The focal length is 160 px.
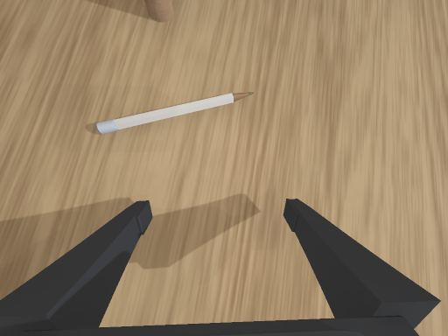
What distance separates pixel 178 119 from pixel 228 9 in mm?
132

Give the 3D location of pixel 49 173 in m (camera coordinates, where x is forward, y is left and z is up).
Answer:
(0.122, 0.132, -0.004)

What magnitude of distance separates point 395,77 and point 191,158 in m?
0.243

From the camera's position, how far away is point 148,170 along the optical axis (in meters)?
0.132

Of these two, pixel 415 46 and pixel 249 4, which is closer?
pixel 249 4

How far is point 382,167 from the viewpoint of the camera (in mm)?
161

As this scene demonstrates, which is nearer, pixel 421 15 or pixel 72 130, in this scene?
pixel 72 130

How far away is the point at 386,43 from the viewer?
0.187 m

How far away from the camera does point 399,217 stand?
154 mm

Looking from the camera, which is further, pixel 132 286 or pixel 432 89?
pixel 432 89

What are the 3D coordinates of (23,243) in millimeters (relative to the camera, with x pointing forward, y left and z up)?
(113, 141, -53)

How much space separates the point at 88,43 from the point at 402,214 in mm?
329

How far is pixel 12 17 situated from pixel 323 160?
30.0 cm

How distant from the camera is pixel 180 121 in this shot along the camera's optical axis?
0.465ft

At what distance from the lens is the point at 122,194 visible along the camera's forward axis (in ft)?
0.415

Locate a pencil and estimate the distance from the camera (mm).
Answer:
(168,112), 133 mm

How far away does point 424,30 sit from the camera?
0.199 metres

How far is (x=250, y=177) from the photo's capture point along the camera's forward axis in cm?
14.2
